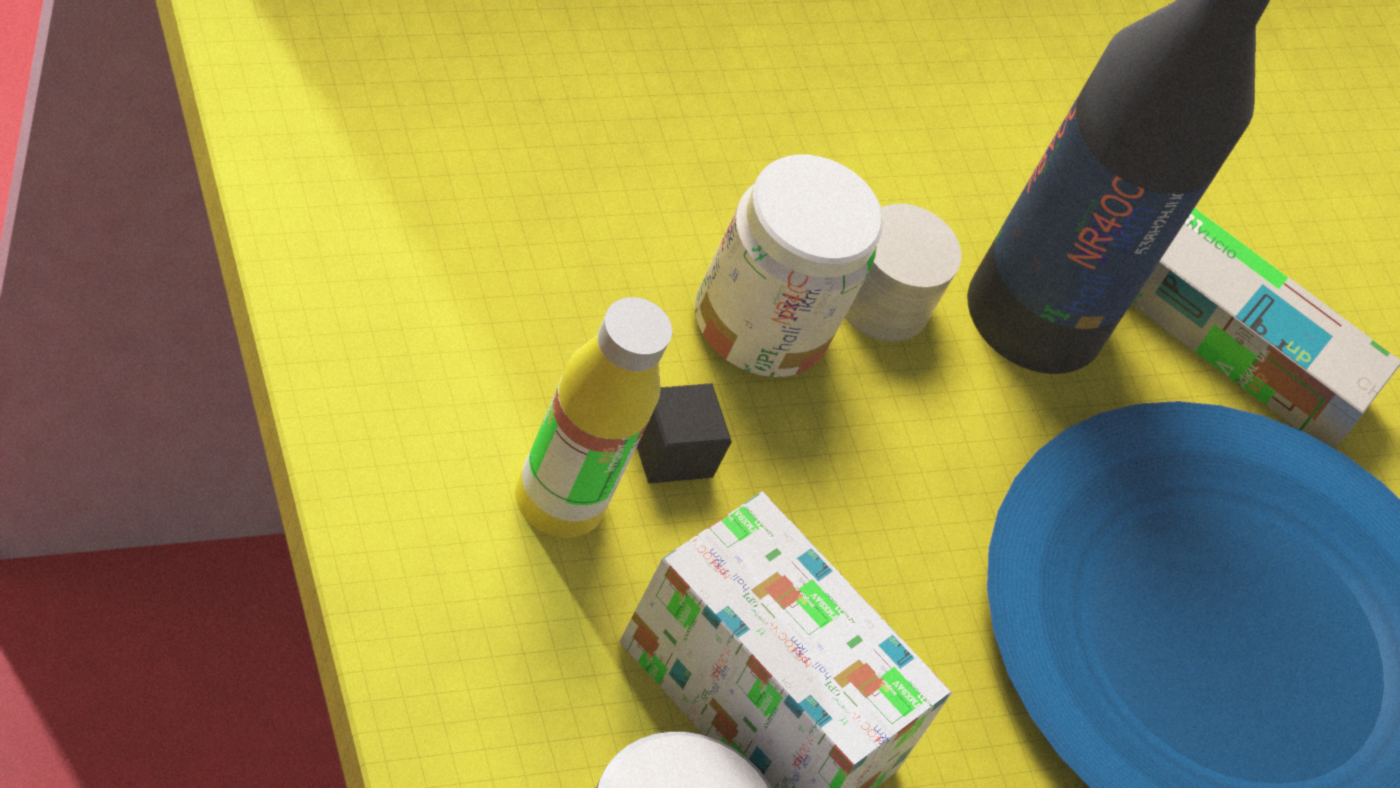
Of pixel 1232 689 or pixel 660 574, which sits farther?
pixel 1232 689

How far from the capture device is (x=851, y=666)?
1383 millimetres

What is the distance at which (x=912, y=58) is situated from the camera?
1.712 meters

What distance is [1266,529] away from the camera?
1.587 metres

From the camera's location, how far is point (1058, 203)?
1527mm

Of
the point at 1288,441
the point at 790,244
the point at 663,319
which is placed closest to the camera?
the point at 663,319

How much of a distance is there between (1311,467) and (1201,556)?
0.284 ft

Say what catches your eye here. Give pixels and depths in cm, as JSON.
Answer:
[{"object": "box", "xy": [1265, 331], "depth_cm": 161.6}, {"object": "bottle", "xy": [594, 421], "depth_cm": 139.6}]

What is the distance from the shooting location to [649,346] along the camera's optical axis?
4.488 ft

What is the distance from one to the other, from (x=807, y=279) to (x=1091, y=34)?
34.8cm

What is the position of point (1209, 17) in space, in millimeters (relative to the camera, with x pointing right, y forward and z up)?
(230, 1433, 170)

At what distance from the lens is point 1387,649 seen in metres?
1.563

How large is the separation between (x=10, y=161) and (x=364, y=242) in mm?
1054

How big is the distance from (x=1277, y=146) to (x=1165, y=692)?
38.1 cm

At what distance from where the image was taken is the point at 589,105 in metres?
1.627

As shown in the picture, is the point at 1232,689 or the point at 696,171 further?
the point at 696,171

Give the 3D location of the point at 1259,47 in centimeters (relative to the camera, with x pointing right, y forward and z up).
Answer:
(31.7, 179.4, 19.6)

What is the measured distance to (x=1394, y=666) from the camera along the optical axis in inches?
61.34
